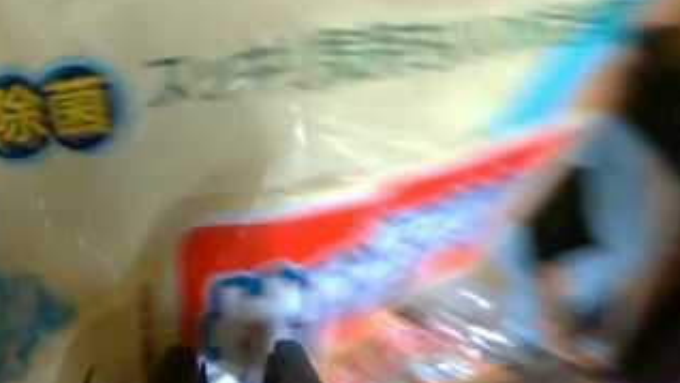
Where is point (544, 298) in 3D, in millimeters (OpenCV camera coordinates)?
(50, 26, 188)

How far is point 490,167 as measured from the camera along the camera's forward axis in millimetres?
163

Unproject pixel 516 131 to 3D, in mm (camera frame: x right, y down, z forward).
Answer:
(38, -14, 162)

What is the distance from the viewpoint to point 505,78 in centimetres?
15.4

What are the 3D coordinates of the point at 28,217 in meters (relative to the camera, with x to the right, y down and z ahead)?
(-0.058, 0.005, 0.122)

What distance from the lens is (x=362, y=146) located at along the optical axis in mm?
146

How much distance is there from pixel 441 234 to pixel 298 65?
0.05m

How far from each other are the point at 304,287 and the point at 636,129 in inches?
3.40

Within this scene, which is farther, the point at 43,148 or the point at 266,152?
the point at 266,152

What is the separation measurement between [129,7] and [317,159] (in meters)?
0.05

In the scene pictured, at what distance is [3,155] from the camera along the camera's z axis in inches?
4.54

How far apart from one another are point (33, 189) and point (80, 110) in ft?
0.06

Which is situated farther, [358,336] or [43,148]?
[358,336]

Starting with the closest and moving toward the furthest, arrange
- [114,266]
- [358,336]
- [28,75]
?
[28,75], [114,266], [358,336]

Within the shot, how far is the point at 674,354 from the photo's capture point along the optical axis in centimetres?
23.6

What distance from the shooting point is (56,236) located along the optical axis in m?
0.13

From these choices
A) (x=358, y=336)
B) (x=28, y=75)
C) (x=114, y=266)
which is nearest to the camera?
(x=28, y=75)

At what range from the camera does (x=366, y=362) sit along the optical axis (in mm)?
168

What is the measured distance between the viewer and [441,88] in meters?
0.15

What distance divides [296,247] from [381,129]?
30mm

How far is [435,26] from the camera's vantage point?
140 millimetres

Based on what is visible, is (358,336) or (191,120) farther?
(358,336)

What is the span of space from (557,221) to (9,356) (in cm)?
13.0
